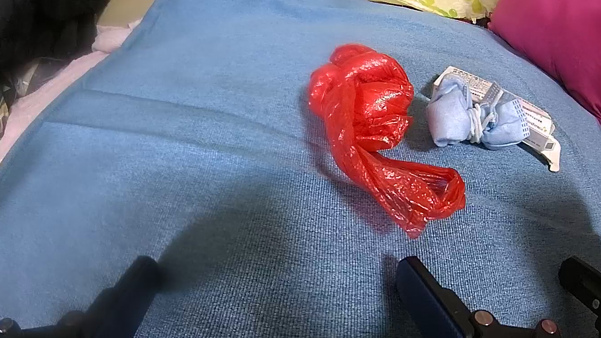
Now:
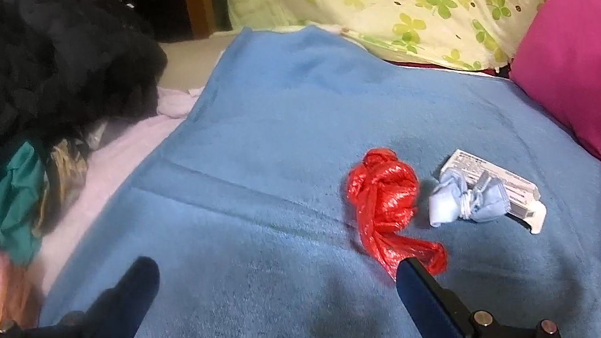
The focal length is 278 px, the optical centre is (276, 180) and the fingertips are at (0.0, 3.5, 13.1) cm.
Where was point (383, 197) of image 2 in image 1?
[364, 96]
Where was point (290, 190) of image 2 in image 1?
[228, 101]
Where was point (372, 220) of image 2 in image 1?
[351, 125]
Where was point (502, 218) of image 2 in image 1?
[516, 147]
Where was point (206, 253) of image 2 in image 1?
[105, 187]
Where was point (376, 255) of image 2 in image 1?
[360, 177]
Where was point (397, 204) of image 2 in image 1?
[386, 107]
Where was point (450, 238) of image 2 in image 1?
[459, 166]
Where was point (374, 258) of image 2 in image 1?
[356, 185]
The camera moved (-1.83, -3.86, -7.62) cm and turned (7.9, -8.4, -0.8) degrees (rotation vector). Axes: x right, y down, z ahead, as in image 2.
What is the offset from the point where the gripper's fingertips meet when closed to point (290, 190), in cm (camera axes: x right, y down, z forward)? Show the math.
In image 1: (228, 101)
Lens distortion: small
Corrected for the turn = (228, 101) rotated by (-7.9, 8.4, 0.8) degrees = (271, 142)
Shift in y = 142 − 190 = -48 px
Pixels from centre = 142 − 180 = -38 px
Depth = (focal length × move down − pixels from centre × move ahead) ÷ shift = (278 × (-3.86) − (-38) × (-7.62)) ÷ (-48) = (-1073.08 − 289.56) ÷ (-48) = -1362.64 ÷ (-48) = 28.4 cm
Right of the camera = (x − centre x) × depth ÷ focal length = (290 − 276) × 28.4 ÷ 278 = 1.4 cm
Down from the camera = (y − centre y) × depth ÷ focal length = (190 − 180) × 28.4 ÷ 278 = 1.0 cm
From the fingertips = (right, down, depth) − fingertips = (1.4, 1.0, 28.4) − (0.0, 3.5, 13.1) = (1.4, -2.5, 15.3) cm
Between the fingers? no
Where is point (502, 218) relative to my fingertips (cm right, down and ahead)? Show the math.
In image 1: (516, 147)
Lens distortion: large, but it mostly cancels out here
Corrected for the turn = (516, 147) rotated by (-7.9, 8.4, 0.8) degrees = (596, 188)
Shift in x = 596 − 502 = 94 px
Pixels from centre = 596 − 276 = 320 px
Depth = (focal length × move right − pixels from centre × move ahead) ÷ shift = (278 × (-1.83) − 320 × (-7.62)) ÷ 94 = (-508.74 − (-2438.4)) ÷ 94 = 1929.66 ÷ 94 = 20.5 cm
Right of the camera ≈ 22.5 cm
Down from the camera ≈ 3.7 cm
From the fingertips = (right, down, depth) − fingertips = (22.5, 3.7, 20.5) − (0.0, 3.5, 13.1) = (22.5, 0.2, 7.4) cm
Between the fingers? no
